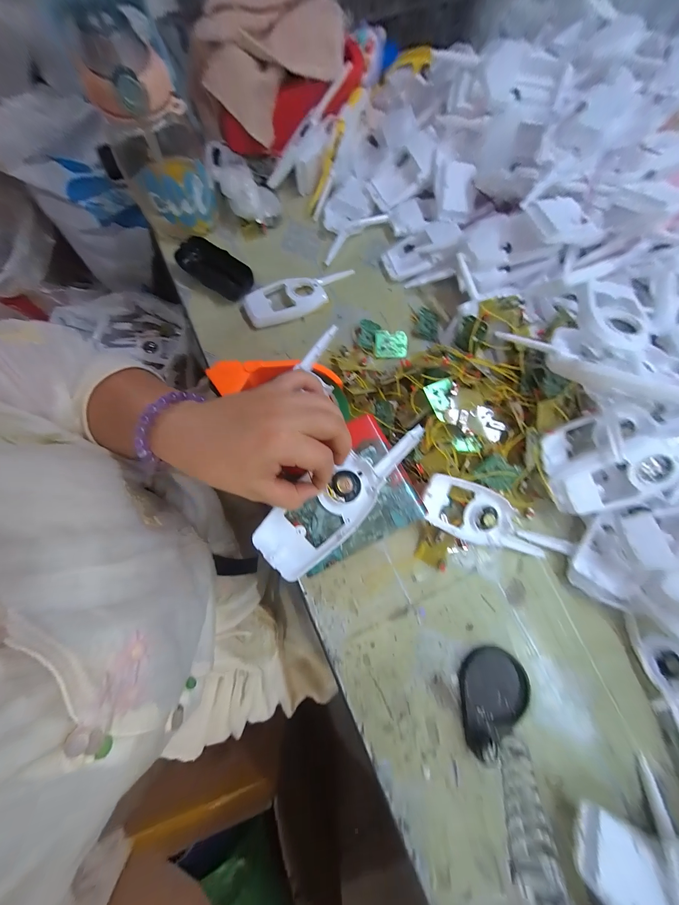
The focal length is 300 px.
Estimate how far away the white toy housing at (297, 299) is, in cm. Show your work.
Endpoints: (242, 310), (354, 273)
Actual size ≈ 16.3 cm
Apparent size = √((354 - 242)² + (310 - 273)²) = 118 px
Depth = focal length · actual size / apparent size = 300 · 16.3 / 118 = 41.4 cm
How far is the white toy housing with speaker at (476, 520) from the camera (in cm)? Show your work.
Endpoints: (421, 500), (545, 553)
Actual size ≈ 14.8 cm
Apparent size = √((545 - 421)² + (553 - 500)²) = 135 px
Depth = focal length · actual size / apparent size = 300 · 14.8 / 135 = 32.9 cm
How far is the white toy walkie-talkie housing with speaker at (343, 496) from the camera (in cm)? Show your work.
Endpoints: (257, 551), (424, 428)
Actual size ≈ 17.5 cm
Apparent size = √((424 - 257)² + (551 - 428)²) = 207 px
Depth = focal length · actual size / apparent size = 300 · 17.5 / 207 = 25.4 cm
